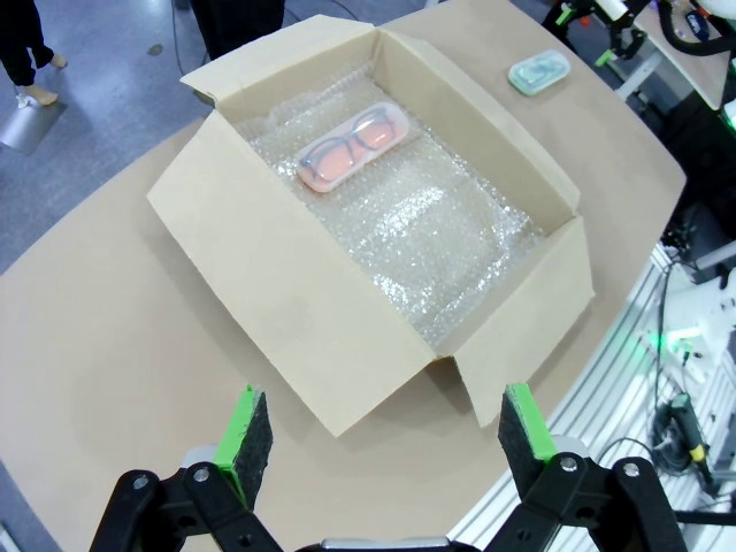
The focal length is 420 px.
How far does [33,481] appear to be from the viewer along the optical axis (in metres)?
0.327

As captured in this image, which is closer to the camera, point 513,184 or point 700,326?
point 513,184

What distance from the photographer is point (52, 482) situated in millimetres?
334

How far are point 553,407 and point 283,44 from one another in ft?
1.932

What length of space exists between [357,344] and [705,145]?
1.902 m

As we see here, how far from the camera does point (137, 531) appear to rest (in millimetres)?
70

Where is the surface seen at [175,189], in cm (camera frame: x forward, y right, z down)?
(41.5, -21.0, -10.2)

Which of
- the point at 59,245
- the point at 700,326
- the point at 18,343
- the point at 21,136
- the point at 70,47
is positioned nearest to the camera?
the point at 18,343

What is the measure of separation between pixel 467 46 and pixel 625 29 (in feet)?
0.948

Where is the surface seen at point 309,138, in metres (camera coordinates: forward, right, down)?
(0.505, -0.073, -0.182)

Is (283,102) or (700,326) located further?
(700,326)

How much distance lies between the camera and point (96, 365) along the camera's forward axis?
0.389 m

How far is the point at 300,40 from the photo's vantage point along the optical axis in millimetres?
485

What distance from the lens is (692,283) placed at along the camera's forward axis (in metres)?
0.799

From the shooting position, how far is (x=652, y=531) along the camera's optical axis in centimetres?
6.3

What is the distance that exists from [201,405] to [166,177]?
25.1cm

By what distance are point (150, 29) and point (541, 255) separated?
7.010 ft

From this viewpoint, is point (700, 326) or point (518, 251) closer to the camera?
point (518, 251)

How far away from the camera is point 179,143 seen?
0.489m

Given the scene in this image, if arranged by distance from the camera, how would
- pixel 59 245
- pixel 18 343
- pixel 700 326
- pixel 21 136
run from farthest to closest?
pixel 21 136, pixel 700 326, pixel 59 245, pixel 18 343

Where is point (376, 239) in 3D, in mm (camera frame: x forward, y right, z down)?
(489, 11, -50)

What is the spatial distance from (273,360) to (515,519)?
345mm

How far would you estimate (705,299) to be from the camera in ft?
2.050
